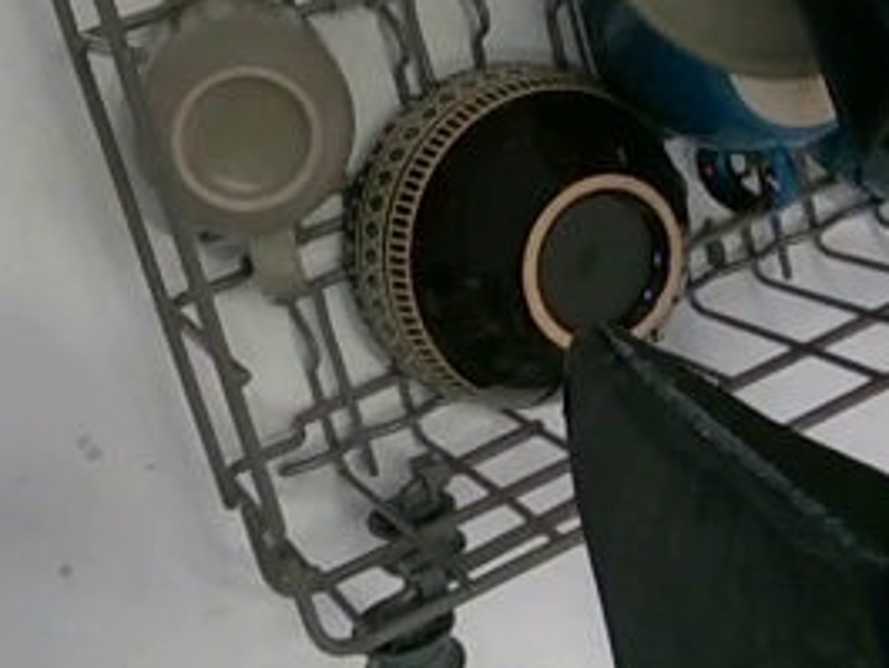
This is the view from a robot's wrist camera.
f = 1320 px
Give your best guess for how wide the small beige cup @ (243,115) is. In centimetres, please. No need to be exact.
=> approximately 6 cm
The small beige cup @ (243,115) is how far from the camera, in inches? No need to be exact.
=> approximately 14 in
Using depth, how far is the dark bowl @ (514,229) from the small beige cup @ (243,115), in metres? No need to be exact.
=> approximately 0.09 m
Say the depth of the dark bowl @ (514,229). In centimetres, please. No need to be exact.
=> approximately 37 cm
